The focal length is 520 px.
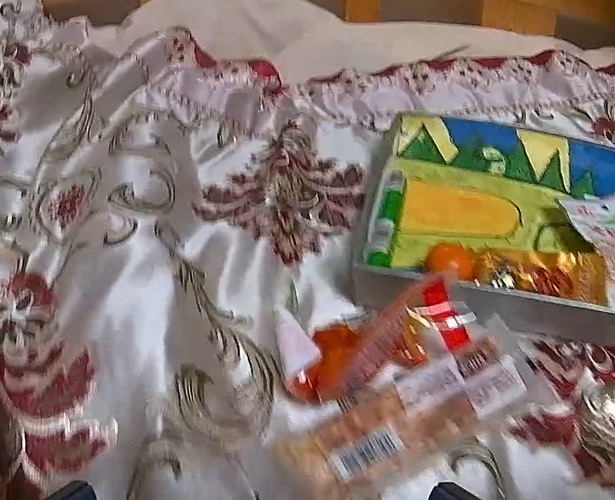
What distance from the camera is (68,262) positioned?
0.999 feet

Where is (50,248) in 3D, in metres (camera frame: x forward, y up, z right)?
(0.327, 0.007, -0.175)

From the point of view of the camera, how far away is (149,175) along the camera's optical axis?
0.372 m

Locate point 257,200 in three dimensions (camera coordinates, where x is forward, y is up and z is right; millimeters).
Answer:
(405, 39, -39)

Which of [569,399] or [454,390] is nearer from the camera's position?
[454,390]

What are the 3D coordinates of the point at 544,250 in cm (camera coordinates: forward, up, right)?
(37.6, 0.7, 18.5)

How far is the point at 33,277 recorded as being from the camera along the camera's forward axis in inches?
11.92

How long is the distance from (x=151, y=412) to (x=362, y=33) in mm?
528

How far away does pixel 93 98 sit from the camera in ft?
1.436

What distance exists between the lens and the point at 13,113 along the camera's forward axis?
16.47 inches

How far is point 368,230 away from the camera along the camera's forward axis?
0.372m

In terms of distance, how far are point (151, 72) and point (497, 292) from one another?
389 millimetres

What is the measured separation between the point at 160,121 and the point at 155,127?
0.016 m

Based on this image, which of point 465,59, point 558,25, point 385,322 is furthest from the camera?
point 558,25

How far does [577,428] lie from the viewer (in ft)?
0.835

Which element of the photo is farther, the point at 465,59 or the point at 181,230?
the point at 465,59

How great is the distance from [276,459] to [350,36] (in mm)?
517

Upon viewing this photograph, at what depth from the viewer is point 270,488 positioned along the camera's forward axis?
0.720 ft

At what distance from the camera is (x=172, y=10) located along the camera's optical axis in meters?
0.557

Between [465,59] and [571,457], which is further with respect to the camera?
[465,59]

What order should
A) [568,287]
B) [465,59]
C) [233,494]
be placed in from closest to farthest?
[233,494] < [568,287] < [465,59]

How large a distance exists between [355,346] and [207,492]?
0.104 m

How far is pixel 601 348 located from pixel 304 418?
0.661 feet
